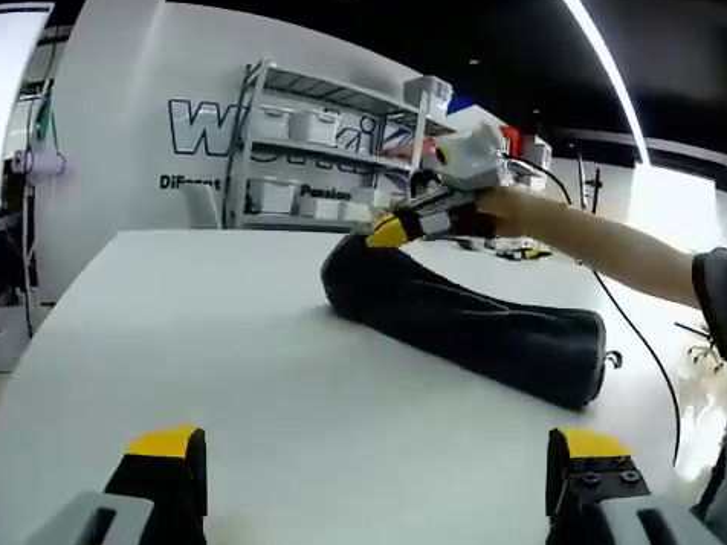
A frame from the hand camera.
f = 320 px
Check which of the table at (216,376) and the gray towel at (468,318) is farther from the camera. The gray towel.
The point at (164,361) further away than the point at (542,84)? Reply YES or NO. NO.
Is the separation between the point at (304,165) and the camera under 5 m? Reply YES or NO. YES.
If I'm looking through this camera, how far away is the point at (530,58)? Approx. 2.61 m.
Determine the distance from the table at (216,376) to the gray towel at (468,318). Approx. 0.24 m.
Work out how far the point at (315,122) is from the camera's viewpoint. Approx. 2.07 m.
